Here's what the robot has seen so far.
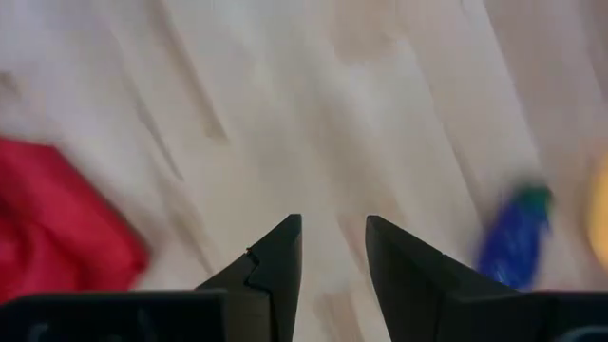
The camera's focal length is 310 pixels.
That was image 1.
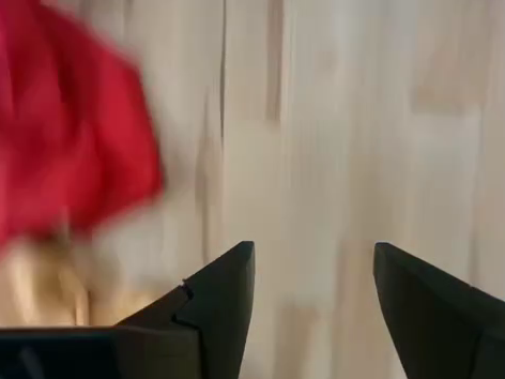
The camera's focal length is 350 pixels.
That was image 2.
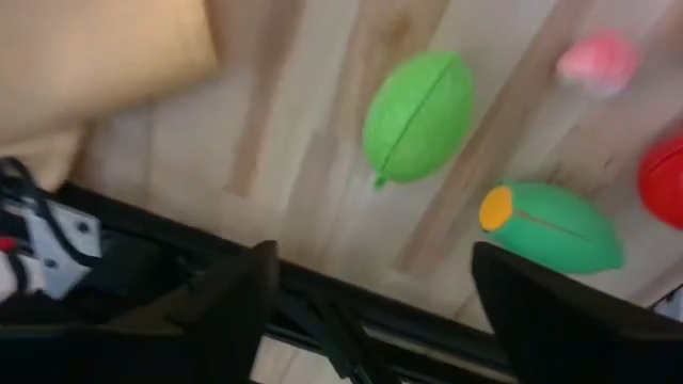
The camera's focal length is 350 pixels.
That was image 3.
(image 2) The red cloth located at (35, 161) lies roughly 25.3 centimeters from the fingertips.
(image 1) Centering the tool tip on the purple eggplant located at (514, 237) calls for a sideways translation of 11.3 centimeters right.
